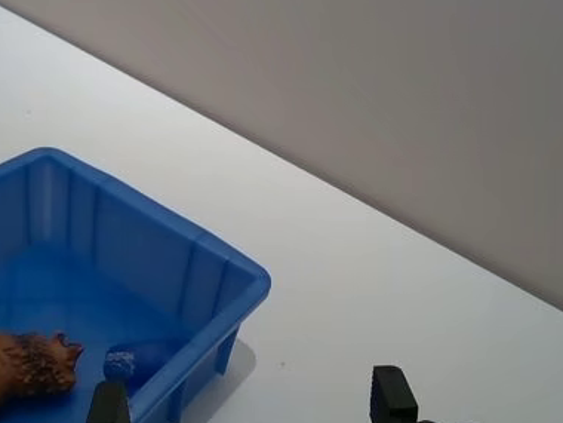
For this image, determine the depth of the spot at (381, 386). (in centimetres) Around 16.1 cm
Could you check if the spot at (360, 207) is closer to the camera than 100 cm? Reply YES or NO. YES
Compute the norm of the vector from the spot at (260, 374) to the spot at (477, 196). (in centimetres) Around 25.9 cm
